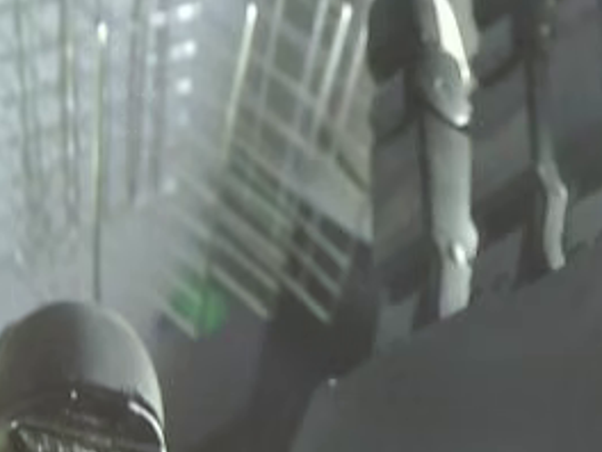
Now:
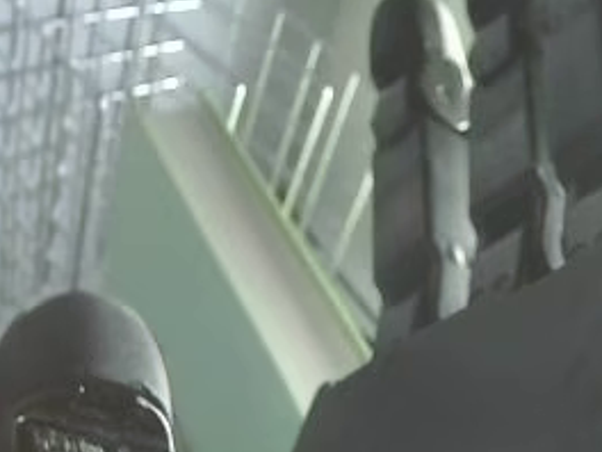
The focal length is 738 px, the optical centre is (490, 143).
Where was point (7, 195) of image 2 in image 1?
[27, 133]
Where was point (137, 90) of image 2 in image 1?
[152, 18]
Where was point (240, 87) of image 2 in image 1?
[252, 8]
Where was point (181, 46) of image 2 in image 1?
out of view
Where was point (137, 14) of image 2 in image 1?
out of view
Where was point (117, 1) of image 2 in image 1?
out of view
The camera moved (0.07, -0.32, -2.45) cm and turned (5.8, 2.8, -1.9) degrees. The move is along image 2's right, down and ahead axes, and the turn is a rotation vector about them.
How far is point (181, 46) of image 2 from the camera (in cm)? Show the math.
In image 1: out of view, so can't triangulate
Depth ≈ 42.5 cm
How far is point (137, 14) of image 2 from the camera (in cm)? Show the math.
In image 1: out of view, so can't triangulate
Depth ≈ 38.8 cm
